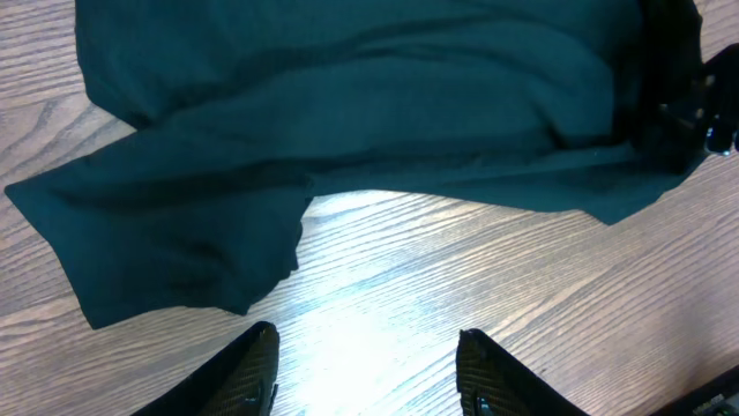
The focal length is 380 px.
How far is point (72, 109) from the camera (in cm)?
24.0
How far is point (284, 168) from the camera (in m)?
0.277
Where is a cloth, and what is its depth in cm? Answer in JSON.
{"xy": [293, 99], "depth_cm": 26.7}
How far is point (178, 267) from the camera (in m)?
0.266
